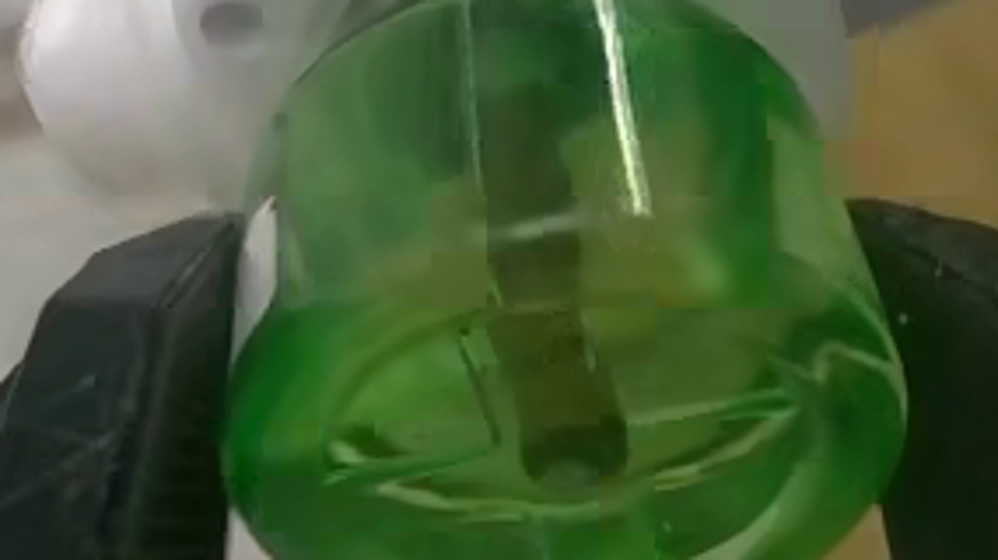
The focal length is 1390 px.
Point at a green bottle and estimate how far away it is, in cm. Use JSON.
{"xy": [565, 386], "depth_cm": 7.9}
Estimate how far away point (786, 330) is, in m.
0.076
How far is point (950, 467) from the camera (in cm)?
7.9
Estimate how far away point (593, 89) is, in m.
0.081
